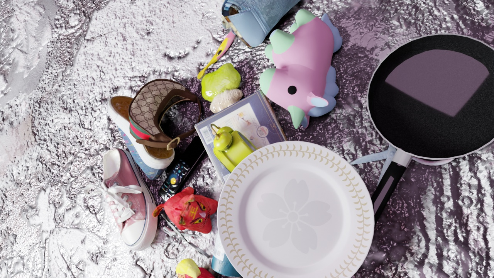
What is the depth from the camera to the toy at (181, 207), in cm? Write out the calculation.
Edge pixels: (156, 206), (210, 232)
Actual span across the line of sight ≈ 11.4 cm
Apparent span = √((210 − 156)² + (232 − 206)²) = 60 px
Focal length ≈ 350 px
Distance from the camera = focal length × actual span / apparent span = 350 × 11.4 / 60 = 66.5 cm
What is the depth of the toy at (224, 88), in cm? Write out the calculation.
Edge pixels: (202, 97), (240, 76)
Actual span across the line of sight ≈ 9.0 cm
Apparent span = √((240 − 202)² + (97 − 76)²) = 43 px
Distance from the camera = focal length × actual span / apparent span = 350 × 9.0 / 43 = 73.3 cm
